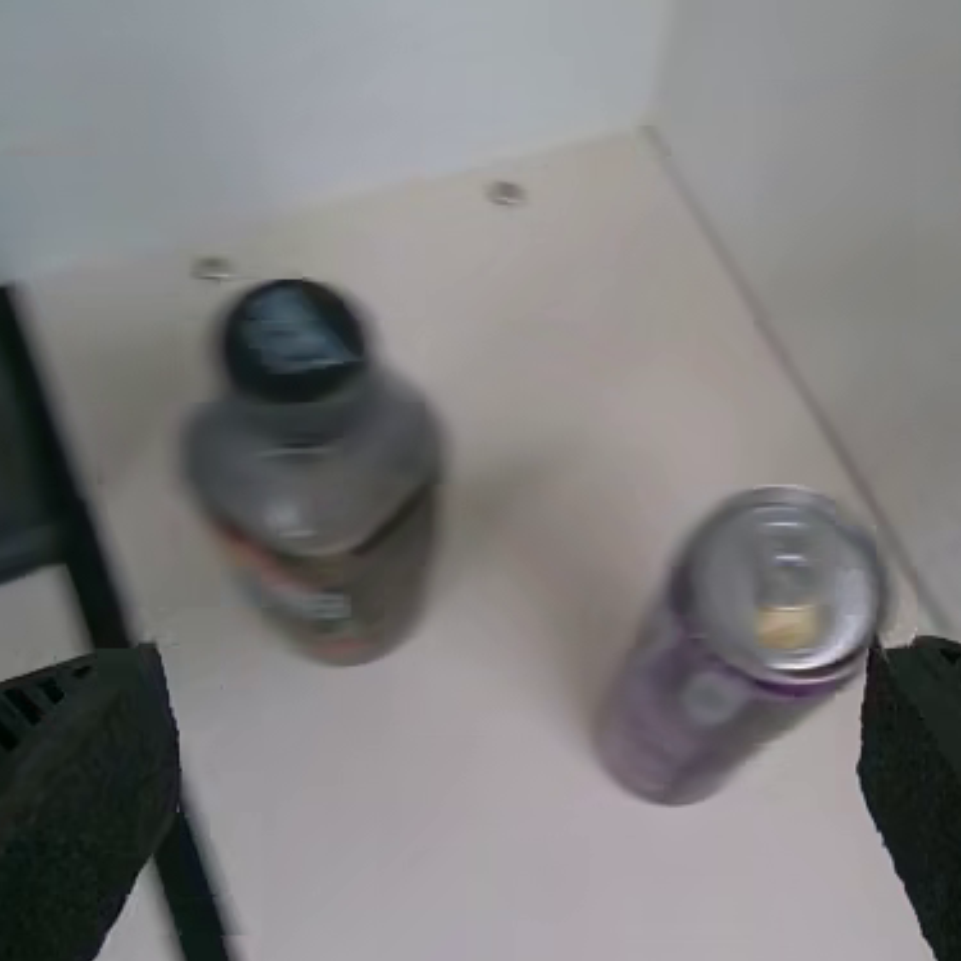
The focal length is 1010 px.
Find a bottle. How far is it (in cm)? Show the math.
Location: (313, 467)
Edges: (212, 523), (431, 417)
Apparent span = sqrt((431 - 212)^2 + (523 - 417)^2) = 243 px
True span: about 6.7 cm
Distance = focal length * true span / apparent span = 1010 * 6.7 / 243 = 27.8 cm
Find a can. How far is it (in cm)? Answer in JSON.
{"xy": [757, 631], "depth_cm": 24.3}
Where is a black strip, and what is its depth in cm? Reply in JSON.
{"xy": [183, 864], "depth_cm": 34.9}
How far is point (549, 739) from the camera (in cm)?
38.2
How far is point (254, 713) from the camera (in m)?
0.371
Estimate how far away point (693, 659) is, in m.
0.253
